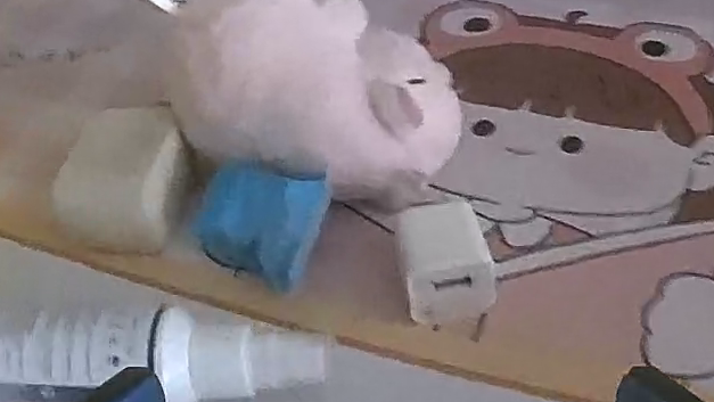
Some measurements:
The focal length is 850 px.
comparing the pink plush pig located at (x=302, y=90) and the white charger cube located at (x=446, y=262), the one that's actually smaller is the white charger cube.
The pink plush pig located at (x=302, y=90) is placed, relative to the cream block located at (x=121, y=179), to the right in this shot.
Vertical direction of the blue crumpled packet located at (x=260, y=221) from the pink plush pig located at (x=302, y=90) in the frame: down
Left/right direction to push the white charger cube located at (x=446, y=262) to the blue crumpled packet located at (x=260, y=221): left.
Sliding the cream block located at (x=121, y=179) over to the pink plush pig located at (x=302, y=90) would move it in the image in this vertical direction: up.
